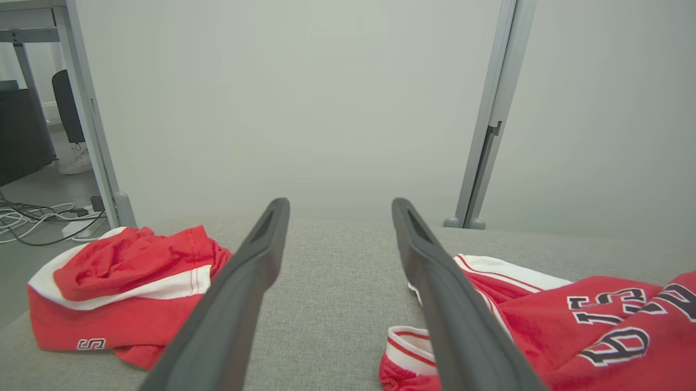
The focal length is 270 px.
> how far away is the point at 360,193 from the camera in this shot
In mm, please. Tell me briefly.
728 mm or so.
> What distance is the point at 434,154 from the camera at? In mm, please. Tell me briefly.
Somewhere near 671 mm.
> How far is the point at 360,193 located from the point at 289,12? In mm, please. Answer in a sentence.
It's about 455 mm.
> Guess how far the point at 444,276 is from the lens. In mm, please. Answer in a sentence.
I'd estimate 73 mm.
> Distance of the point at 289,12 from the lens? In mm, please. Answer in a sentence.
The camera is 570 mm from the point at 289,12.
> Who is nearer to the camera, the point at 221,257 or the point at 89,195? Answer in a sentence.
The point at 221,257 is nearer the lens.
> The point at 434,154 and the point at 221,257: distance? In mm, please. Answer in a sentence.
They're about 544 mm apart.
> Depth reading at the point at 501,28? In mm, please. Tell me briefly.
Around 555 mm.
